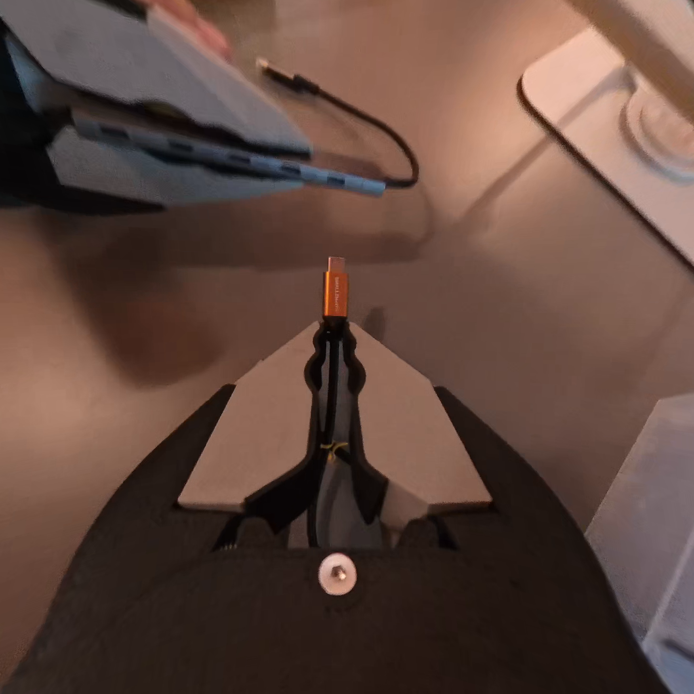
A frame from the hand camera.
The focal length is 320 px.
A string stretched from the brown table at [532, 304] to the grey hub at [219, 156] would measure 201 millimetres.
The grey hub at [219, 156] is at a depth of 127 millimetres.
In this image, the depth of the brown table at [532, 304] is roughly 217 millimetres.
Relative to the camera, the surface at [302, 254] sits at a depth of 199 millimetres.
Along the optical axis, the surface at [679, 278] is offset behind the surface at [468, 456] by 169 millimetres.
